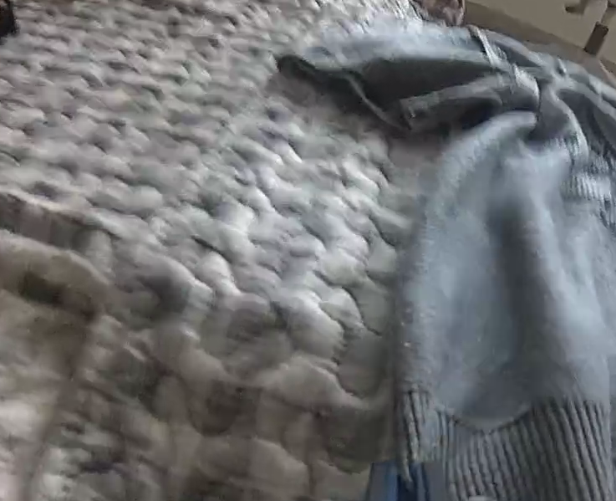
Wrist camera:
Is point (489, 65) less than 0.2 m from the camera? (yes/no)
no
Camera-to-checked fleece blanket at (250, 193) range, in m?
checked fleece blanket not found
Let me check the distance from point (259, 248) to point (232, 272). In m, please.
0.017 m
